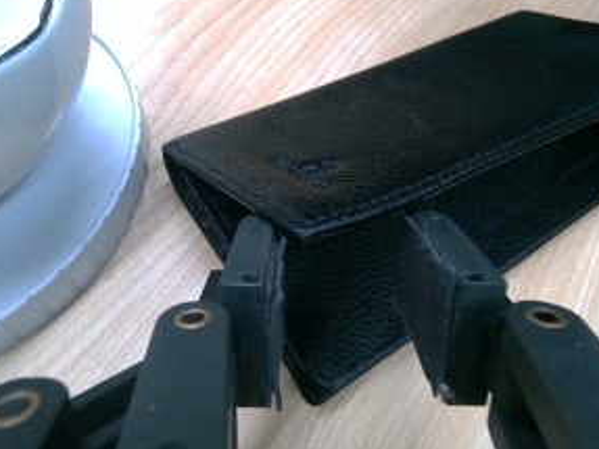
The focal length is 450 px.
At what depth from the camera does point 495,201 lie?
0.172m

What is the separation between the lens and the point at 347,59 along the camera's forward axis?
21.3 cm

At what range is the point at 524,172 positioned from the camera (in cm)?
18.1

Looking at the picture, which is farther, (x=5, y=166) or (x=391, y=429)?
(x=391, y=429)

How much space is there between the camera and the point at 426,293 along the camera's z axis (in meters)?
0.083

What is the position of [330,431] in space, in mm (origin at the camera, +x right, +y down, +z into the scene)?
(9, 58, 128)

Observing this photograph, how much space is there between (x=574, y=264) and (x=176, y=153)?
0.482 ft

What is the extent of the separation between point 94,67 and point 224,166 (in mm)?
94

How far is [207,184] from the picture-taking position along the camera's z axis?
0.451ft

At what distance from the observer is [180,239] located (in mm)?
154

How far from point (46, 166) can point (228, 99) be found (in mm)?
76

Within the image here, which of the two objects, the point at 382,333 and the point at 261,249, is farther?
the point at 382,333

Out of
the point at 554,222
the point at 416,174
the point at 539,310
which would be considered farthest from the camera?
the point at 554,222

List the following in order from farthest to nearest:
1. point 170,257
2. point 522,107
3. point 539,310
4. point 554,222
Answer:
1. point 554,222
2. point 170,257
3. point 522,107
4. point 539,310

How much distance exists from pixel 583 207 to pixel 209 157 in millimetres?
145

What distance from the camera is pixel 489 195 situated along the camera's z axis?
6.83 inches

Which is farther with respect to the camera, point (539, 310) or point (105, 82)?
point (105, 82)

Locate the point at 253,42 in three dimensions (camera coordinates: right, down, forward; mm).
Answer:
(-22, -85, 211)

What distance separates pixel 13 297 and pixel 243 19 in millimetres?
162

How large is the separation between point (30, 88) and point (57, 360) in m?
0.076

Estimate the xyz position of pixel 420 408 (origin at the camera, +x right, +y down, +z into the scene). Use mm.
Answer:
(36, 54, 134)

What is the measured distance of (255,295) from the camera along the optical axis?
0.237 ft

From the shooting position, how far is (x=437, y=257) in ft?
0.254
